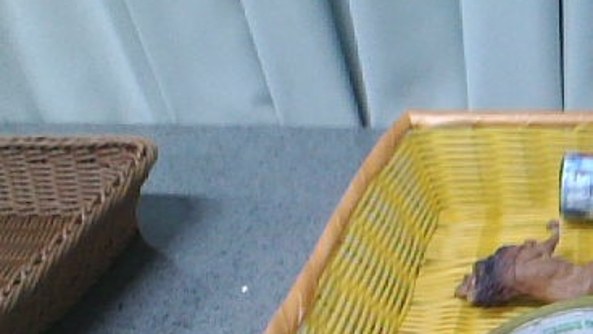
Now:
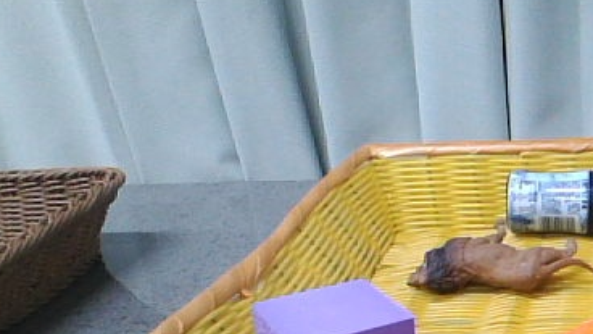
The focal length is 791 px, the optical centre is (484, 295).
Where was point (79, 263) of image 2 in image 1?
[117, 244]
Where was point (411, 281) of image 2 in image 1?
[458, 293]
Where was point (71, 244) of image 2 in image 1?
[108, 233]
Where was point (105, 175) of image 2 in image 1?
[136, 148]
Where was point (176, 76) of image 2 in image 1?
[204, 14]
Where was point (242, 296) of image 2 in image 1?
out of view
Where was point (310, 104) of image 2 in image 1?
[348, 46]
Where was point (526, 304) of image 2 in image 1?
hidden
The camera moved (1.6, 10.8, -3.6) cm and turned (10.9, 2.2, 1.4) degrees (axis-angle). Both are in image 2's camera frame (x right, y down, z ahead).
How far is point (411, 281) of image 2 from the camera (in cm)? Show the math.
Same point in image 1: (458, 293)
Lens distortion: small
Corrected for the turn = (458, 293) rotated by (-10.9, -2.2, -1.4) degrees = (429, 446)
Shift in y = 446 - 281 = 165 px
Pixels from centre = 446 - 295 = 151 px
Depth = (focal length * move down - pixels from centre * move ahead) / shift = (791 * 10.8 - 151 * (-3.6)) / 165 = (8542.8 - (-543.6)) / 165 = 9086.4 / 165 = 55.1 cm
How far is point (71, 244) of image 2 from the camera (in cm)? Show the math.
Same point in image 1: (108, 233)
Lens distortion: small
Corrected for the turn = (108, 233) rotated by (-10.9, -2.2, -1.4) degrees = (69, 394)
Shift in y = 394 - 244 = 150 px
Pixels from centre = 394 - 295 = 99 px
Depth = (focal length * move down - pixels from centre * move ahead) / shift = (791 * 10.8 - 99 * (-3.6)) / 150 = (8542.8 - (-356.4)) / 150 = 8899.2 / 150 = 59.3 cm
